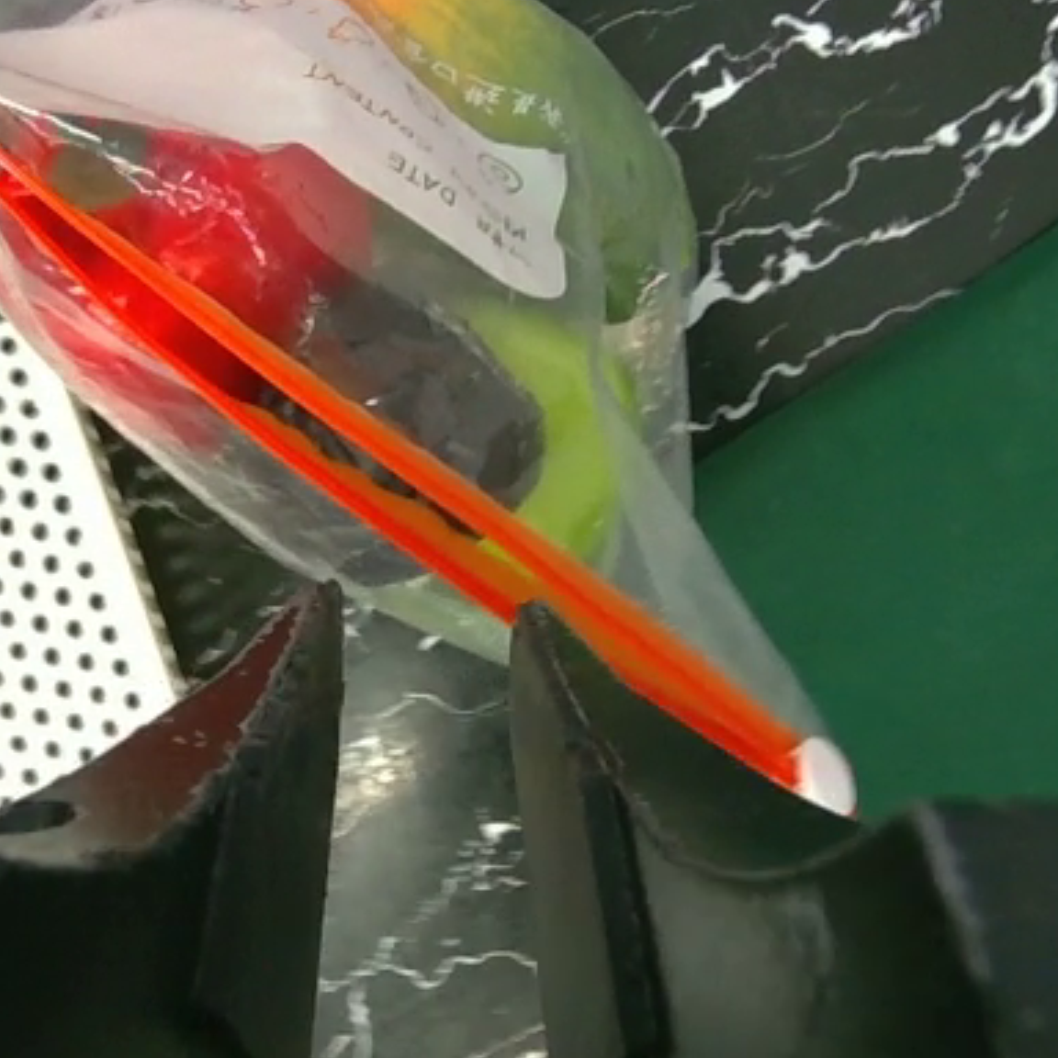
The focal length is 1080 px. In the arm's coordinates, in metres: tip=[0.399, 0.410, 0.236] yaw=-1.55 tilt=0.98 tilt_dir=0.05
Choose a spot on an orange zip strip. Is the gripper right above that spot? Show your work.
Orange zip strip: pixel (480, 574)
Spot straight below the gripper: (457, 601)
Gap right in the image ≈ 0.009 m
Gap up in the image ≈ 0.006 m
Image right, in the arm's axes = (cos(yaw), sin(yaw)) = (cos(-1.55), sin(-1.55)) = (0.021, -1.000)
Image up, in the arm's axes = (-sin(yaw), cos(yaw)) = (1.000, 0.021)
Move = gap right × image right + gap up × image up = 0.009 × (0.021, -1.000) + 0.006 × (1.000, 0.021) = (0.006, -0.009) m
Target = tip + move = (0.399, 0.410) + (0.006, -0.009) = (0.405, 0.401) m
Length of the move = √(0.006² + (-0.009)²) = 0.011 m
Lined up (within 0.02 m)? 0.011 < 0.02, so yes
